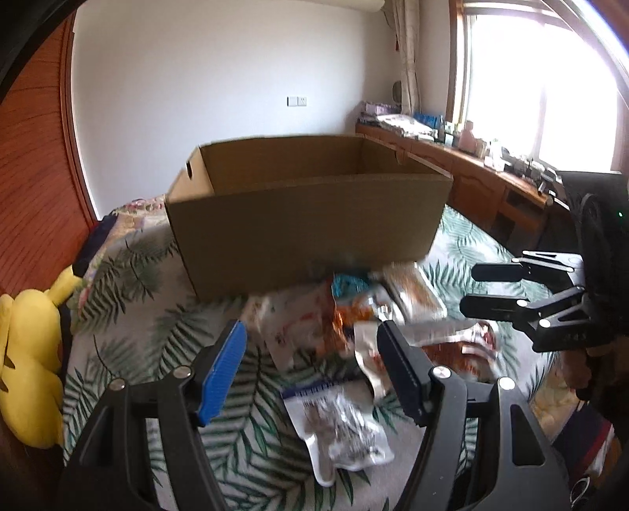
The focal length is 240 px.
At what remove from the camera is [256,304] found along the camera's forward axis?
0.226 metres

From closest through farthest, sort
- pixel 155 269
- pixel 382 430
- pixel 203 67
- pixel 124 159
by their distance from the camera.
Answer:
pixel 382 430 → pixel 155 269 → pixel 203 67 → pixel 124 159

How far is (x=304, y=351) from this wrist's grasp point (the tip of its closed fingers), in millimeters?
87

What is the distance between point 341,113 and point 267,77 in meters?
0.756

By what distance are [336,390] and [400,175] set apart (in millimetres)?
307

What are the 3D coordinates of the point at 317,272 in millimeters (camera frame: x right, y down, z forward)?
(5, 12, 263)

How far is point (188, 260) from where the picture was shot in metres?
0.201

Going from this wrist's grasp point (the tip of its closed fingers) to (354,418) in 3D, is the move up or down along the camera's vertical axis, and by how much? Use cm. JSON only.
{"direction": "down", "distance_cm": 7.5}

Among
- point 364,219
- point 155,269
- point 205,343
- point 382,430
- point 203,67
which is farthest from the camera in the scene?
point 203,67

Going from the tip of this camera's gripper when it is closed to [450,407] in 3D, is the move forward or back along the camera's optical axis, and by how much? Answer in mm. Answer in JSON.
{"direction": "back", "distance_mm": 77}

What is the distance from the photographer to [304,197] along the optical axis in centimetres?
19.8

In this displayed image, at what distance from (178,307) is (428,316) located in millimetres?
263

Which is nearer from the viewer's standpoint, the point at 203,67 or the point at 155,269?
the point at 155,269

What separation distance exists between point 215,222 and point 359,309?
15.2cm

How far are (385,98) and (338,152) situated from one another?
2189 millimetres

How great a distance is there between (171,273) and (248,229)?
154mm

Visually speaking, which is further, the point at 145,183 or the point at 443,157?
the point at 145,183

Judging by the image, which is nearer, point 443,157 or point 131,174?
point 443,157

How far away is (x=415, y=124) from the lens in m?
1.551

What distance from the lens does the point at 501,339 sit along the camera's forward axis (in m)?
0.200

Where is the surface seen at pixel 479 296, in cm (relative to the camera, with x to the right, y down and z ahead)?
(11.7, 2.5, 13.9)

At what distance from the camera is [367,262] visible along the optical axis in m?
0.281

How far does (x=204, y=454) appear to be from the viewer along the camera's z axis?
0.042 meters

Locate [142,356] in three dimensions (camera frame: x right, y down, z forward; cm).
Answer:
(-16.8, 9.3, 18.0)

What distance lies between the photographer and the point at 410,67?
1412 millimetres

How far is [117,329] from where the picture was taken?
0.647 feet

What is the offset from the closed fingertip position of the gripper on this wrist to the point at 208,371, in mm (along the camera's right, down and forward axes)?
(-36, 4, -58)
